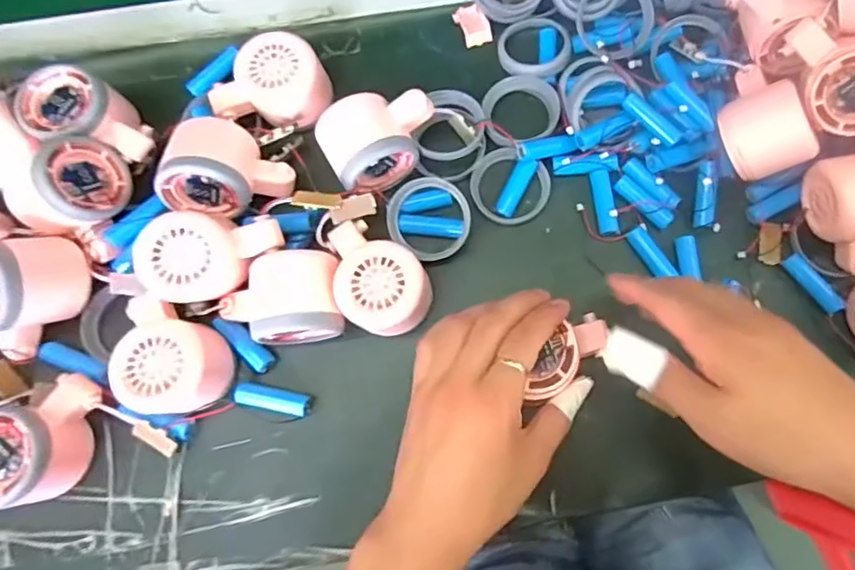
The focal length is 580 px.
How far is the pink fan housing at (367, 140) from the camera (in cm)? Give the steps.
Endpoints: (319, 117), (432, 116)
Real size ≈ 8.4 cm
Size in the image = √((432 − 319)² + (117 − 116)²) = 113 px
Distance = focal length × real size ÷ size in the image = 580 × 8.4 ÷ 113 = 43.1 cm
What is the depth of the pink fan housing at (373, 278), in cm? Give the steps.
Endpoints: (363, 222), (363, 330)
Real size ≈ 7.4 cm
Size in the image = 330 − 222 = 108 px
Distance = focal length × real size ÷ size in the image = 580 × 7.4 ÷ 108 = 39.7 cm
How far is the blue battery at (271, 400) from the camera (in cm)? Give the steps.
Endpoints: (232, 390), (310, 408)
Real size ≈ 5.5 cm
Size in the image = √((310 − 232)² + (408 − 390)²) = 80 px
Distance = focal length × real size ÷ size in the image = 580 × 5.5 ÷ 80 = 39.9 cm
